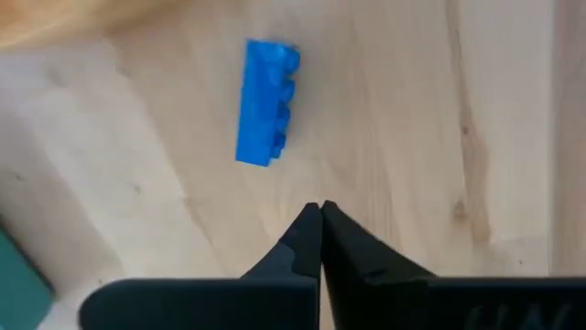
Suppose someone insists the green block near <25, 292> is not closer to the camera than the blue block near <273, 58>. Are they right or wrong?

right

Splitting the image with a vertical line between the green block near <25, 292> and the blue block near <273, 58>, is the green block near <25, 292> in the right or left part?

left

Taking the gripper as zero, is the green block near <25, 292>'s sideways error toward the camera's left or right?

left

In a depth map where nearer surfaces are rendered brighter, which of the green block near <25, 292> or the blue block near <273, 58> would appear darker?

the green block

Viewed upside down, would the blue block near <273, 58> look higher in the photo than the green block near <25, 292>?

no

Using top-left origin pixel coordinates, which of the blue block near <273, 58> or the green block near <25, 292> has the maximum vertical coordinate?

the green block

